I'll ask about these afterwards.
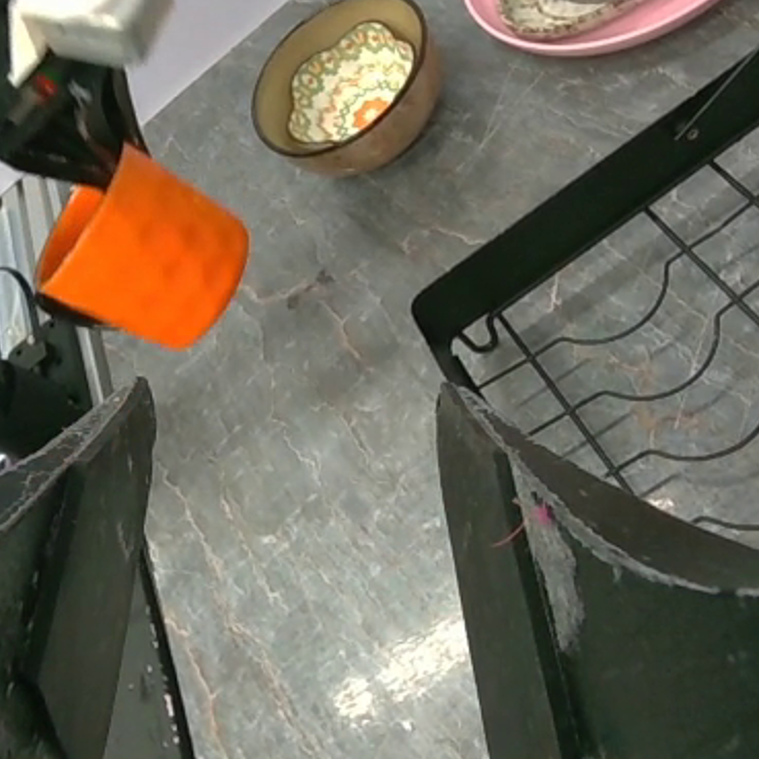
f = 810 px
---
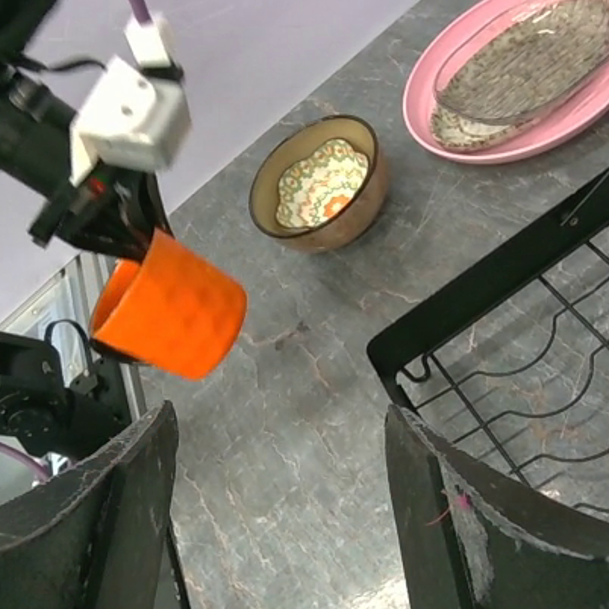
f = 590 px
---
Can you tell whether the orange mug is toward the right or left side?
Left

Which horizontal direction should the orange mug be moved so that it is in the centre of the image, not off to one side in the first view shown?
Right

